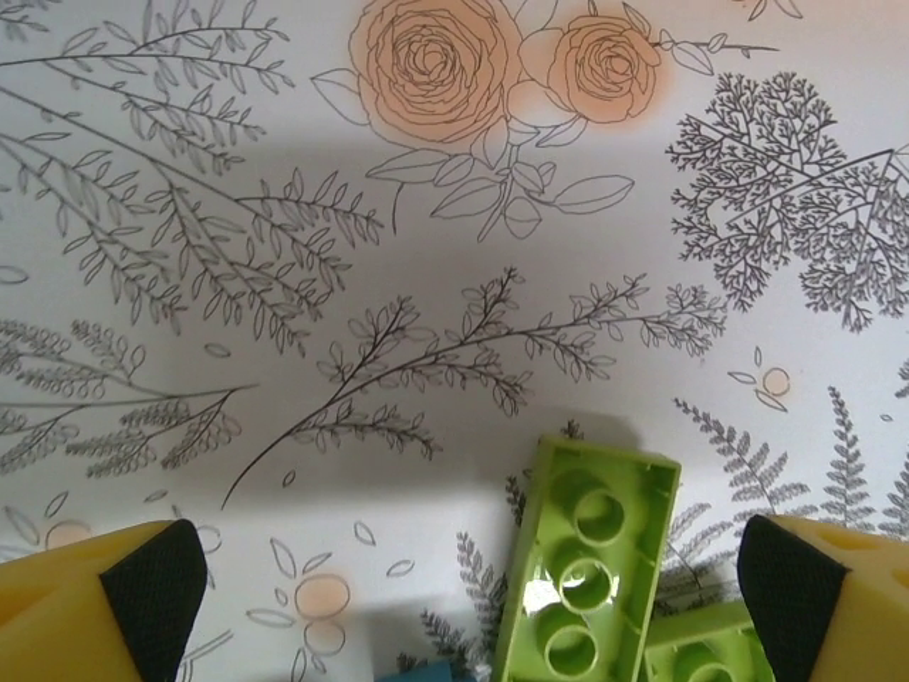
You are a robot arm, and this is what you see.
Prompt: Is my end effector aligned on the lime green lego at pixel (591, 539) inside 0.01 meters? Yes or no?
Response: No

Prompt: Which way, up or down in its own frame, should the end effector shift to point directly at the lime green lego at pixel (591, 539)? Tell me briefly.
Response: Go down.

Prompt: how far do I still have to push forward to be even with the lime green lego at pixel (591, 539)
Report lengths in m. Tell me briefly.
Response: Estimated 0.024 meters.

